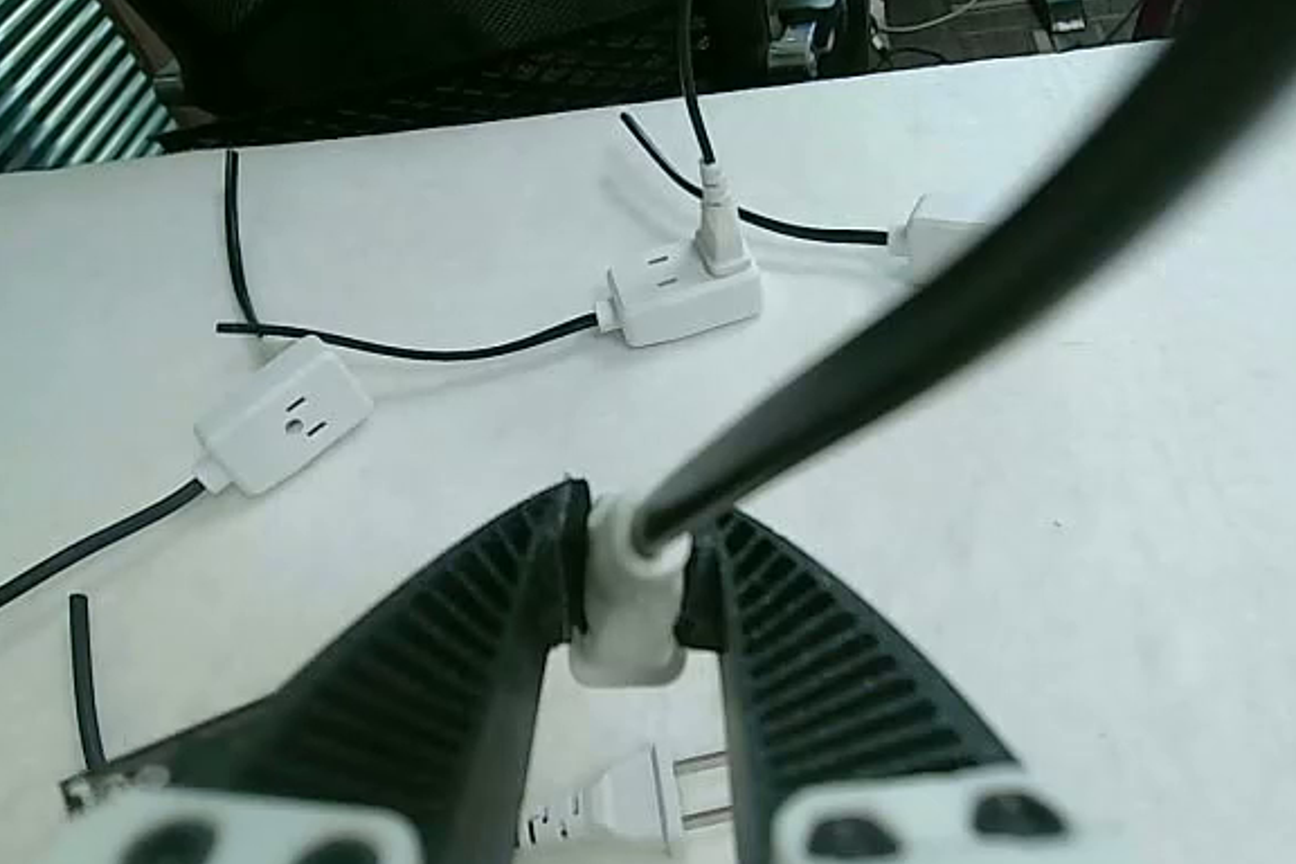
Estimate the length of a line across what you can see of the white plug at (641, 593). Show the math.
Physical span ≈ 1.2 cm
Opposite edges: (586, 590), (683, 596)
Apparent span = √((683 - 586)² + (596 - 590)²) = 97 px
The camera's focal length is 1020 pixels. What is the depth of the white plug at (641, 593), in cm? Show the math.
Distance = focal length × physical span / apparent span = 1020 × 1.2 / 97 = 12.6 cm
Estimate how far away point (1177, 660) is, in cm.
23.7
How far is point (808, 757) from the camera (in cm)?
8.6
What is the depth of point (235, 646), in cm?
29.4
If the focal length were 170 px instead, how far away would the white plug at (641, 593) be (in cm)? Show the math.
Distance = focal length × physical span / apparent span = 170 × 1.2 / 97 = 2.1 cm
